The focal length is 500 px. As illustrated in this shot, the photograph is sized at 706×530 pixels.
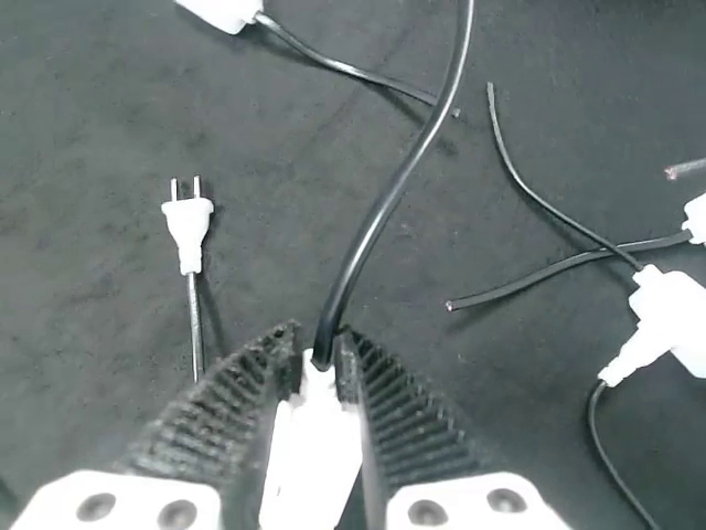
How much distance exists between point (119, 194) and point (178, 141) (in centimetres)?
4.4

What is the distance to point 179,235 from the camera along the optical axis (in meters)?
0.265

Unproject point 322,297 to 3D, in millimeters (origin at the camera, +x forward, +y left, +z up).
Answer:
(261, 12, -21)

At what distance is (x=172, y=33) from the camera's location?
0.964 feet

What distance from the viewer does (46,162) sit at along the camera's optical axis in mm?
289

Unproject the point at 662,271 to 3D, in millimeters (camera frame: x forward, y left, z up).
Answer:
(249, -156, -7)

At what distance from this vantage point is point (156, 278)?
27.2 centimetres

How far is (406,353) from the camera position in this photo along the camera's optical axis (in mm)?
254

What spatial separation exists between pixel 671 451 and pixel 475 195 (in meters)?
0.153

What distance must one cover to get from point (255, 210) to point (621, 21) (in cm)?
22.2

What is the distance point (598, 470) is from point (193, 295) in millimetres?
218

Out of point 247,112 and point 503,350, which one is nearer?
point 503,350

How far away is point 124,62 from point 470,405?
27.1 cm

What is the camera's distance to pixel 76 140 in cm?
28.9

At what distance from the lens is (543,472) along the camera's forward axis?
0.241 metres

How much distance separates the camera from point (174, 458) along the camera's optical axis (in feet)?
0.271

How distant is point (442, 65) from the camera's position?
276mm

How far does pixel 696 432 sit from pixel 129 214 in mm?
308

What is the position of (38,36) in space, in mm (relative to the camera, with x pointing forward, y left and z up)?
(303, 186, 133)

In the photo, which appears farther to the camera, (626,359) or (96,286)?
(96,286)

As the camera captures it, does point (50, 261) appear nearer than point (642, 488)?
No
